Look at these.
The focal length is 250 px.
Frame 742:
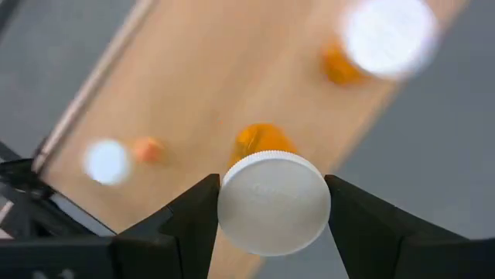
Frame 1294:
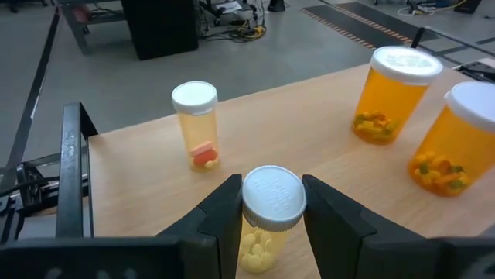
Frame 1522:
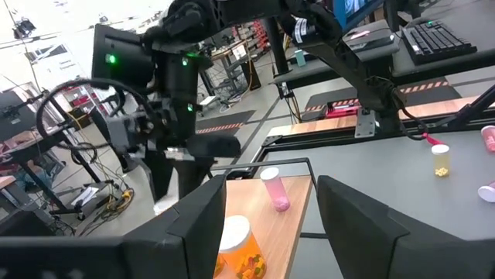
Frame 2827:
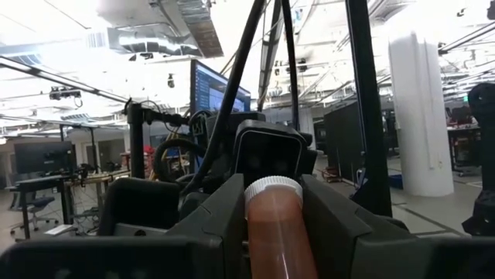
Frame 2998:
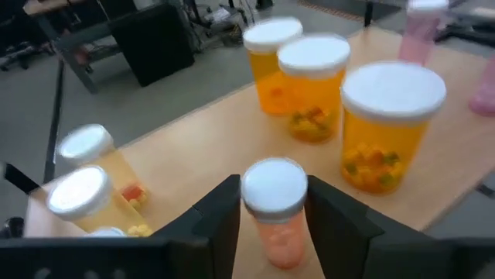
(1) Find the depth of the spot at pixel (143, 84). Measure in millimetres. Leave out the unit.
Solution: 2294
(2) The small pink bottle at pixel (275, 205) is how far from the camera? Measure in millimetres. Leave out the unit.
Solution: 88
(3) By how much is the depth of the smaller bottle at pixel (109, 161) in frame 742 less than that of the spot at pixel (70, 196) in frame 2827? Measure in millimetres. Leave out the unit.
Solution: 3625
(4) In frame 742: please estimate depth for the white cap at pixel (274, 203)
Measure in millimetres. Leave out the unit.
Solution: 94
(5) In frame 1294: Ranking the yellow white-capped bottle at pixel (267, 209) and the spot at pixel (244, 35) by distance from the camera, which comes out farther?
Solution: spot at pixel (244, 35)
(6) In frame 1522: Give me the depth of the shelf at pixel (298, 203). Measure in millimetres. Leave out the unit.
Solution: 361
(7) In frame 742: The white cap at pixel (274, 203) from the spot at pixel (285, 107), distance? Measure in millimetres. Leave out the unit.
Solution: 116
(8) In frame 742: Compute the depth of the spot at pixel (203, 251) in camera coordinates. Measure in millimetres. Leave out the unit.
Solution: 81
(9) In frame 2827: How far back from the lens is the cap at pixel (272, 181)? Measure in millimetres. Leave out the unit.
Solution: 97
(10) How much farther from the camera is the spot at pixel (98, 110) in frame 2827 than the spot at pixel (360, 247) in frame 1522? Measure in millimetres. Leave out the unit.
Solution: 4504
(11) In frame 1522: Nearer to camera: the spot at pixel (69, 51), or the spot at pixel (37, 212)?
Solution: spot at pixel (37, 212)
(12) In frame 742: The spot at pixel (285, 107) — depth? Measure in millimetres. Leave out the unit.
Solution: 197
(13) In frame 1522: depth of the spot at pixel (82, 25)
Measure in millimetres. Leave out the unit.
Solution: 4090
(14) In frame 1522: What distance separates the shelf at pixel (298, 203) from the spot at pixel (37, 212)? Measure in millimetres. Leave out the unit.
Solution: 2618
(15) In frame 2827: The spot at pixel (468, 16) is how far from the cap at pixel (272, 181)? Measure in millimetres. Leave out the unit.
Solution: 5078
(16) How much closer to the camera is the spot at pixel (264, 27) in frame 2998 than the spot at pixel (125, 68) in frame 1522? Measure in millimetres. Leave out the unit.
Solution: 98
